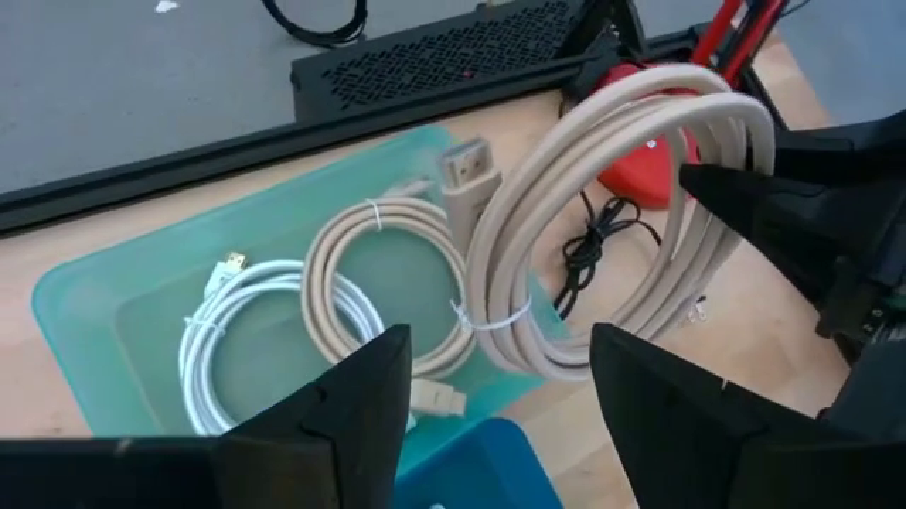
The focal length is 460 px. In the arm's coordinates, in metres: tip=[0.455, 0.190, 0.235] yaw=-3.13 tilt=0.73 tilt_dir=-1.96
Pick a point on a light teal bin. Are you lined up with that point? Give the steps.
Light teal bin: pixel (115, 299)
Where the gripper would land if lowered straight down: (361, 384)
Error right in the picture ≈ -0.158 m
Error up in the picture ≈ 0.050 m
Picture right, in the arm's axes = (cos(yaw), sin(yaw)) = (cos(-3.13), sin(-3.13)) = (-1.000, -0.012)
Picture up, in the arm's axes = (-sin(yaw), cos(yaw)) = (0.012, -1.000)
Move = error right × picture right + error up × picture up = -0.158 × (-1.000, -0.012) + 0.050 × (0.012, -1.000) = (0.159, -0.048) m
Goal = tip + move = (0.455, 0.190) + (0.159, -0.048) = (0.614, 0.142) m
Distance to move = √(0.159² + (-0.048)²) = 0.166 m
Lined up (within 0.02 m)? 0.166 ≥ 0.02, so no
